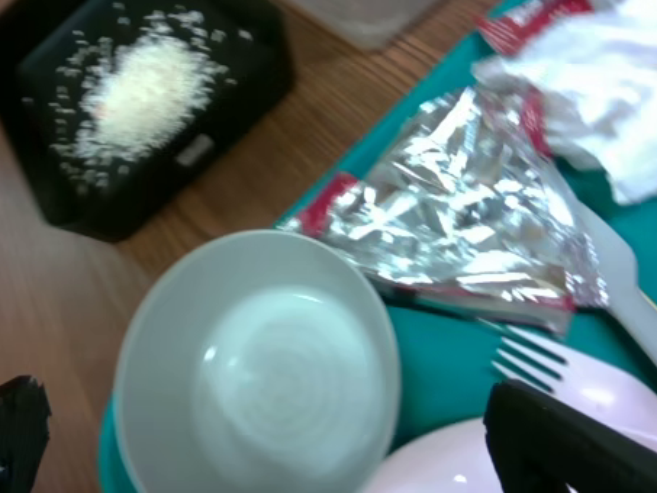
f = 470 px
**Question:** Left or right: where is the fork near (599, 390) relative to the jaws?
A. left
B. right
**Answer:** B

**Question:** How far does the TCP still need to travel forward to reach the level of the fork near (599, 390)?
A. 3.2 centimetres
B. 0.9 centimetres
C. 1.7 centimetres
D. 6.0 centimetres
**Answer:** D

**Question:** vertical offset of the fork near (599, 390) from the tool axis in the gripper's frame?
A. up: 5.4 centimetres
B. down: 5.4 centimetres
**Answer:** B

